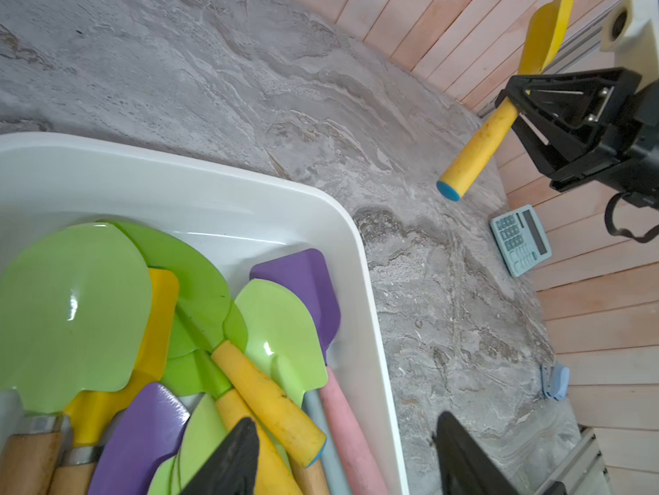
Q: Imagine someone sliding the pink handle at column 361, row 469 over to the wood handle at column 71, row 478. Right or left, in the image?
A: Left.
Q: The yellow shovel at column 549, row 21 stays put while the wood handle at column 71, row 478 is moved to it. Is that move closer to the camera or farther from the camera?
A: Farther.
Q: To put the pink handle at column 361, row 469 at the yellow shovel, which way in the frame must it move? Answer with up or down.
A: Up.
Q: From the viewpoint of the camera, is the wood handle at column 71, row 478 to the right or left of the yellow shovel?
A: Left.
Q: On the screen, to get to the wood handle at column 71, row 478, which vertical direction does the yellow shovel need to take?
A: Down.
